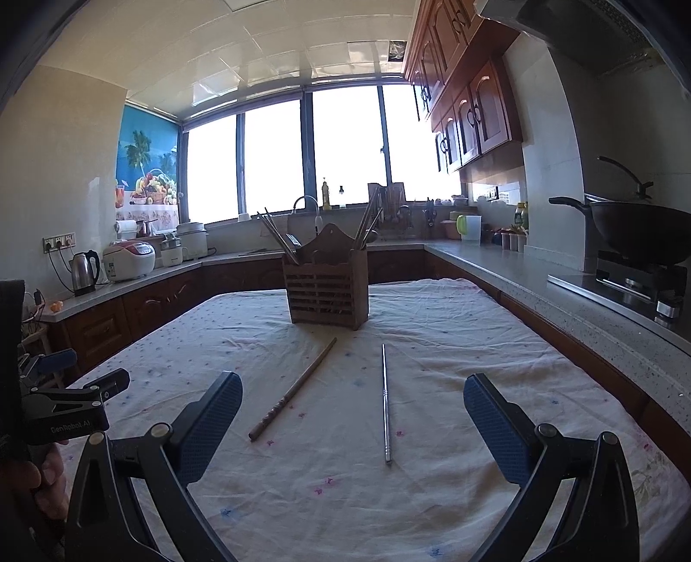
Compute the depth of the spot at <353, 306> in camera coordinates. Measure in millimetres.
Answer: 459
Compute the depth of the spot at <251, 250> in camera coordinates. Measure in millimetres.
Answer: 2057
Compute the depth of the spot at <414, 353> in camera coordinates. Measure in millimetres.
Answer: 362
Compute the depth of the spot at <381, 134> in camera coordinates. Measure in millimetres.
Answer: 1971
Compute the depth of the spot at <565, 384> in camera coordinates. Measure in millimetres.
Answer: 227
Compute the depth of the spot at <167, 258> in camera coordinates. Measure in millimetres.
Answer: 1510
